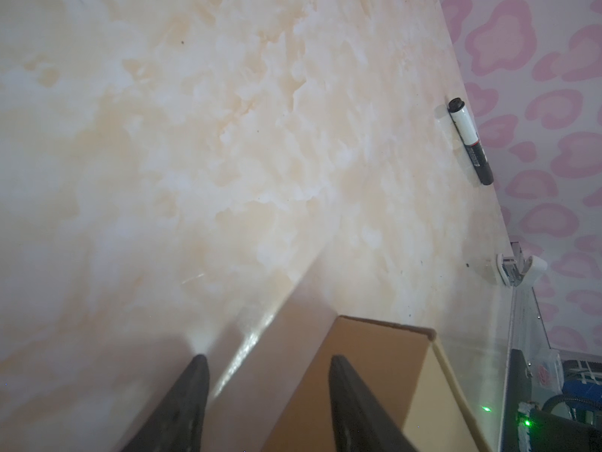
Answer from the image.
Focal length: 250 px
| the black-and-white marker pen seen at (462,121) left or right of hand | Right. |
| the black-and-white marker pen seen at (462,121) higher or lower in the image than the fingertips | Higher. |
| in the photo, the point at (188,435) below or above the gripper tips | Below. |
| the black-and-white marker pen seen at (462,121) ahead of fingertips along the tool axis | 0.280 m. |
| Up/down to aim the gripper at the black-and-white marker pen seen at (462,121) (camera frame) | Up. |
